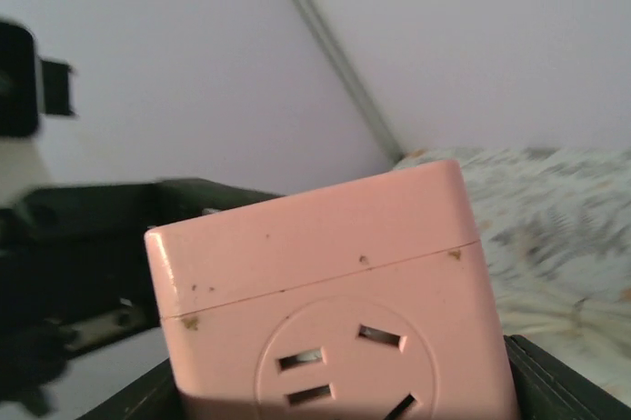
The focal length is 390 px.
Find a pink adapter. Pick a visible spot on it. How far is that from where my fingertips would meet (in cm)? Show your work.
Where the fingertips would meet: at (360, 360), depth ≈ 9.5 cm
Pink adapter: at (330, 323), depth ≈ 6.9 cm
Forward = object depth - fingertip depth = 6.9 - 9.5 = -2.6 cm
Right of the fingertips ≈ -0.6 cm
Down from the fingertips ≈ -1.6 cm
Total distance = √(forward² + right² + down²) = √((-2.6)² + (-0.6)² + (-1.6)²) = 3.1 cm
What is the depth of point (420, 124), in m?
0.774
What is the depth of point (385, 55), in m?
0.693
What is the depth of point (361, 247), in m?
0.068
